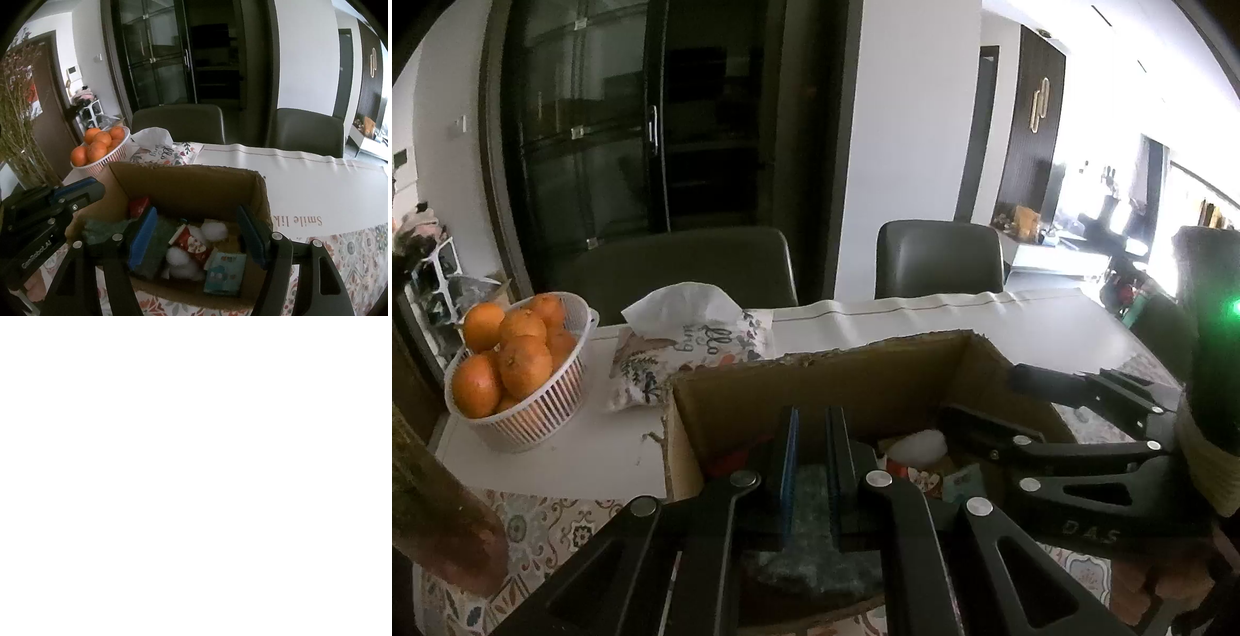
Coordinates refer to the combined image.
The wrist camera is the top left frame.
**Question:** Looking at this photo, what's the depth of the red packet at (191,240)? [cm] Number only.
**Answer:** 18.4

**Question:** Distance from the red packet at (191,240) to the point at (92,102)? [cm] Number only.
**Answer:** 179.9

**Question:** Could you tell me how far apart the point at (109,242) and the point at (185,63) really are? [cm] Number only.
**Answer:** 137.8

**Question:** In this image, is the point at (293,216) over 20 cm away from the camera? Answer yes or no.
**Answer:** Yes

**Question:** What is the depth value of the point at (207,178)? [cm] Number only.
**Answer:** 19.0

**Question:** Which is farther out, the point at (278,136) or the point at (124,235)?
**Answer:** point at (278,136)

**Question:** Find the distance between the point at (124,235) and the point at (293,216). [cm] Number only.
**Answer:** 32.1

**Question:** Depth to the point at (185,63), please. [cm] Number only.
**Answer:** 106.8

